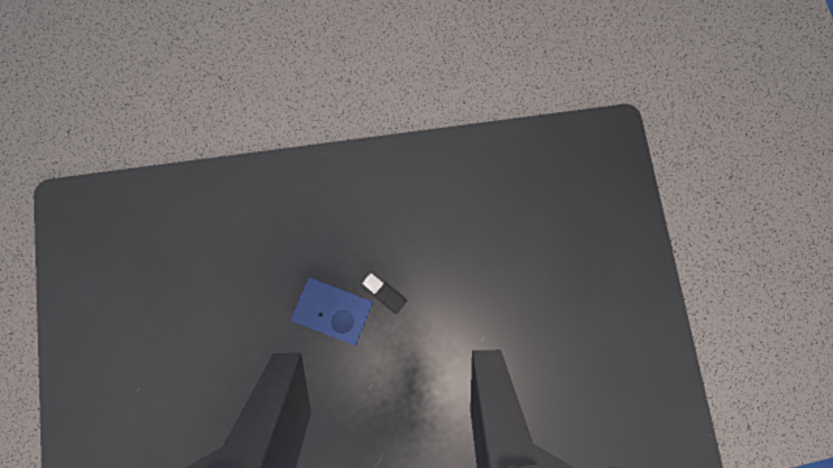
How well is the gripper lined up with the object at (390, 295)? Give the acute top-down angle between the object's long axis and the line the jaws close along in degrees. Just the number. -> 40
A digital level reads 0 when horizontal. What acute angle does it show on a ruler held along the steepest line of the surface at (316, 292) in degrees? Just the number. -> 0
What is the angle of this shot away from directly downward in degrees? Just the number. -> 14
